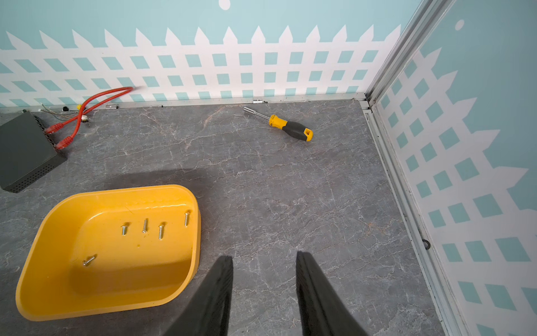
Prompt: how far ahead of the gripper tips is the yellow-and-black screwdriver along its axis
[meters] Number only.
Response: 0.369

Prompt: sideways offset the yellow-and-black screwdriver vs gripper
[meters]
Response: right 0.060

